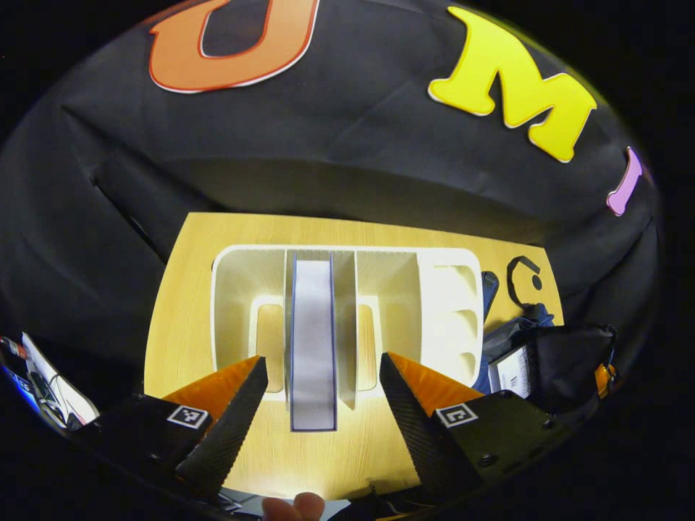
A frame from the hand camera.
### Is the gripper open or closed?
The gripper is open.

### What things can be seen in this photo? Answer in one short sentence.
A cream organizer with a flat blue-edged item in it sits on a wood-grain table, with dark items to the right, black fabric behind, and colorful letters on the fabric.

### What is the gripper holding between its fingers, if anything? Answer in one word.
Nothing

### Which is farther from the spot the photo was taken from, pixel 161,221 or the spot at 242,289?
pixel 161,221

